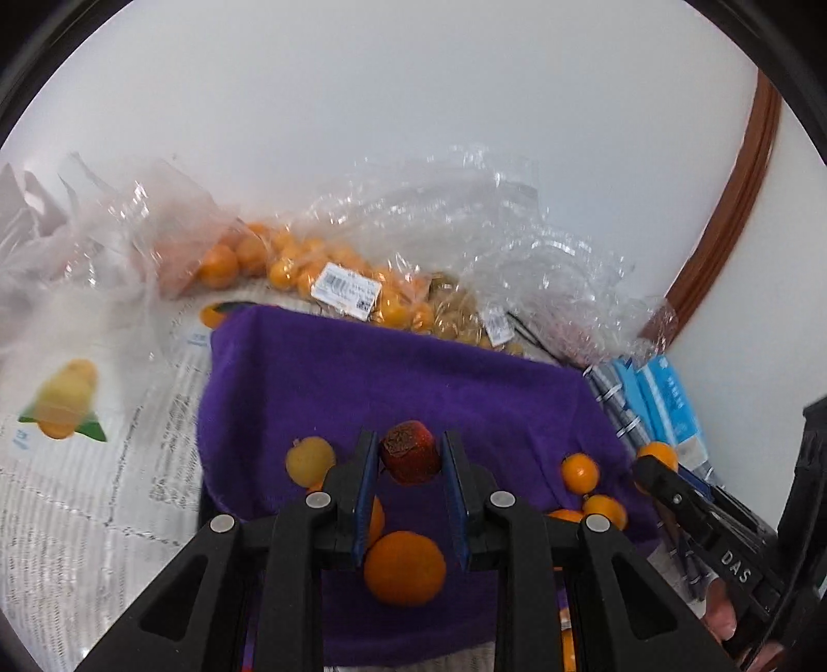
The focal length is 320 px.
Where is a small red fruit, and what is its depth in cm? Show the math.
Pixel: (409, 453)
Endpoints: (384, 465), (435, 443)
Size in the image = √((435 - 384)² + (465 - 443)²) = 56 px
Physical size ≈ 2.0 cm
Depth = focal length × physical size / size in the image = 320 × 2.0 / 56 = 11.4 cm
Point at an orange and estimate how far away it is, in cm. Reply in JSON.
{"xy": [406, 568], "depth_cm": 11.9}
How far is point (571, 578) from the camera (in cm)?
6.1
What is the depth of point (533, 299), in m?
0.364
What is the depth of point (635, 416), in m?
0.268
